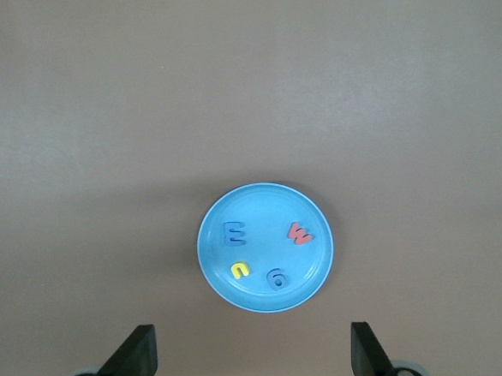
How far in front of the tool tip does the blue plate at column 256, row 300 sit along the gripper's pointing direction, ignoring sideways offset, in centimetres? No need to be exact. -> 33 cm
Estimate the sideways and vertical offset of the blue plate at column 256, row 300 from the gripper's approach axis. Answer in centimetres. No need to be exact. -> 2 cm left; 12 cm down
